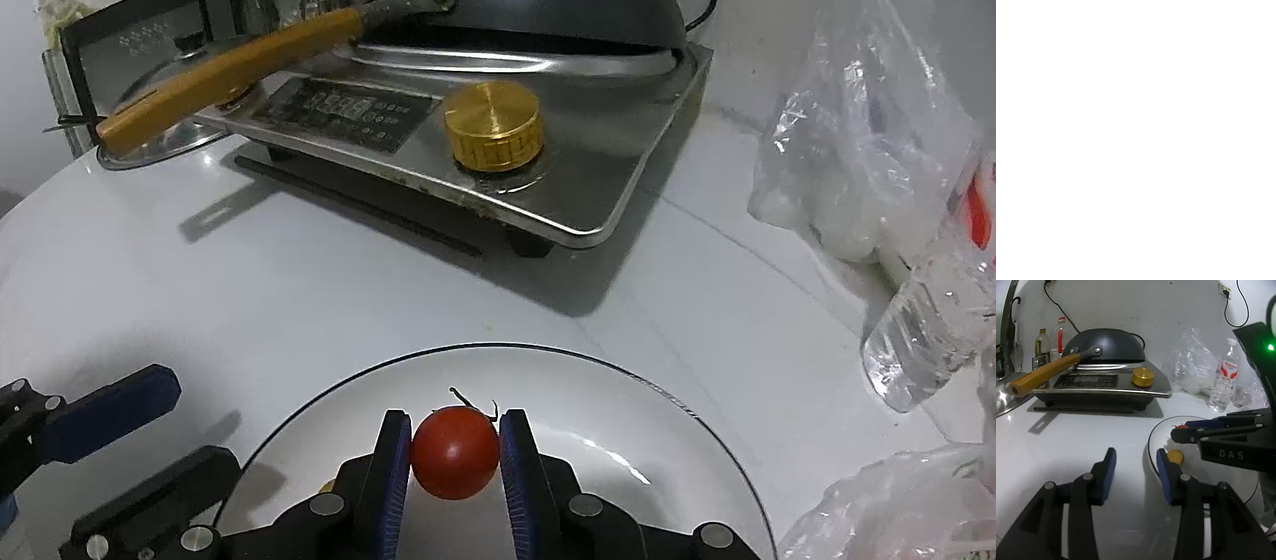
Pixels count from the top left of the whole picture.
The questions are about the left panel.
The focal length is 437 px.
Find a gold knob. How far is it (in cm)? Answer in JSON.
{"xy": [493, 126], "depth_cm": 15.2}
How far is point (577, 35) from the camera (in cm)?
24.4
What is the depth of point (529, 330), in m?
0.201
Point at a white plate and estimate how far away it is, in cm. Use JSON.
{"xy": [687, 446], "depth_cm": 12.7}
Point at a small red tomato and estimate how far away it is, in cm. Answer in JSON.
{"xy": [457, 452], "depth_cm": 11.1}
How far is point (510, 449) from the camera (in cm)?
10.2
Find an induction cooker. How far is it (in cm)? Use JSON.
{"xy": [461, 149], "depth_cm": 16.3}
